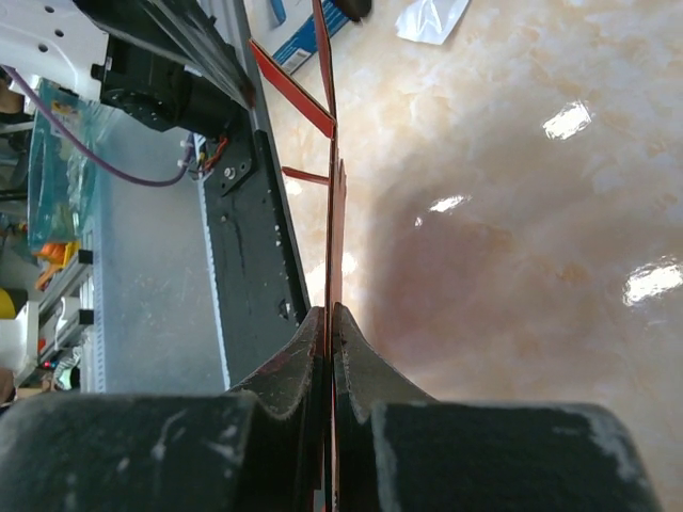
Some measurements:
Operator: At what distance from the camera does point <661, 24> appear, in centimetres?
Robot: 22 centimetres
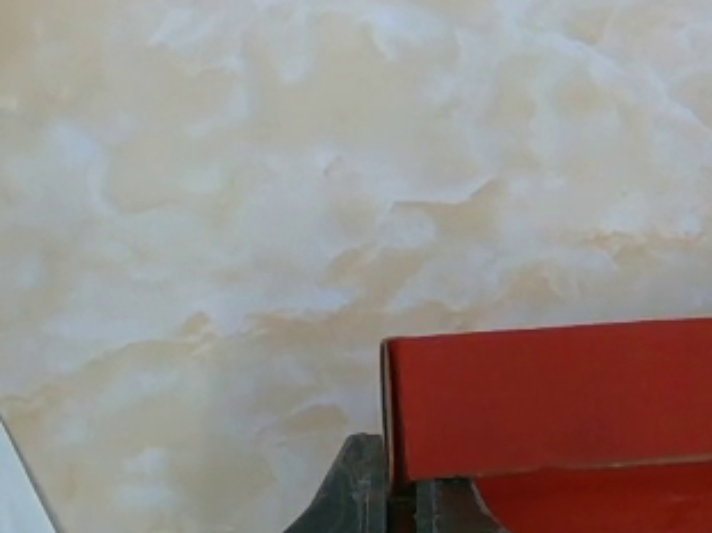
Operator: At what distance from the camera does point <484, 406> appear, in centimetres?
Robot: 12 centimetres
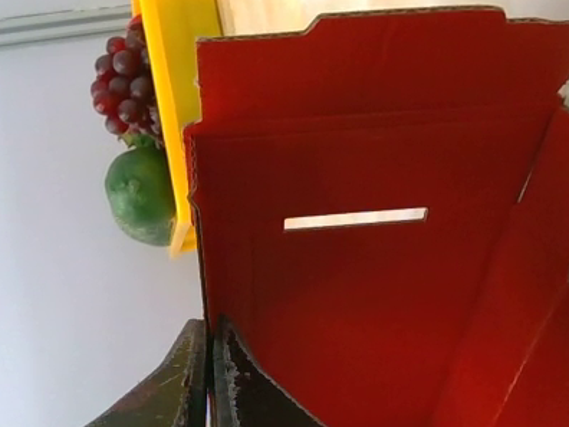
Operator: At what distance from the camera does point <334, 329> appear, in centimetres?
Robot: 16 centimetres
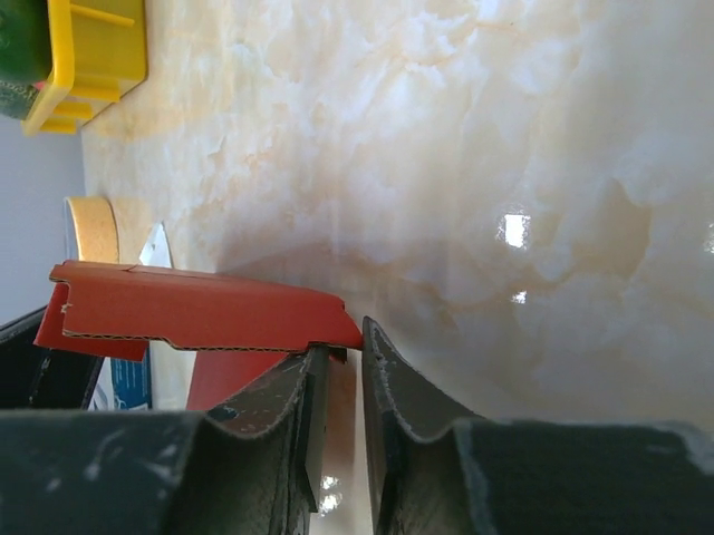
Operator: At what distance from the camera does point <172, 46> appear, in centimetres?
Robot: 29 centimetres
